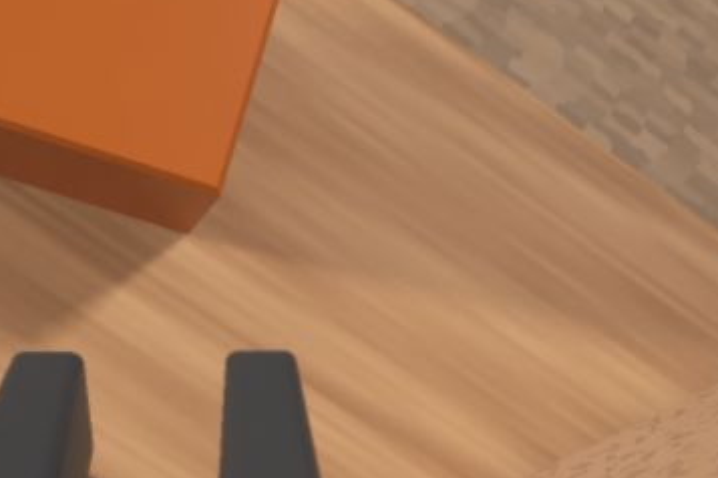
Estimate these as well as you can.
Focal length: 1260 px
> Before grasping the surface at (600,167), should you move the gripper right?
yes
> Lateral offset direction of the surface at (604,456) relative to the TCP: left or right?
right
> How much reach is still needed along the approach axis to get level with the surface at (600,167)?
9.8 centimeters
